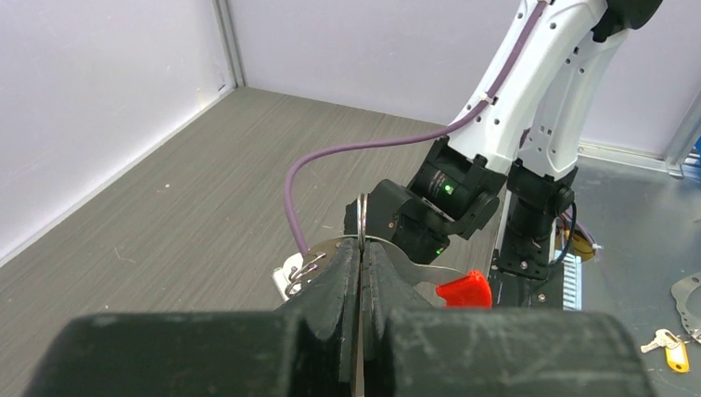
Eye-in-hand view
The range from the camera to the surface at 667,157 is 76.8 cm.
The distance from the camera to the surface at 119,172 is 80.4 cm.
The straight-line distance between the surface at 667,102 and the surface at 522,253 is 43.8 cm.
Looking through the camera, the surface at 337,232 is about 66.5 cm away.
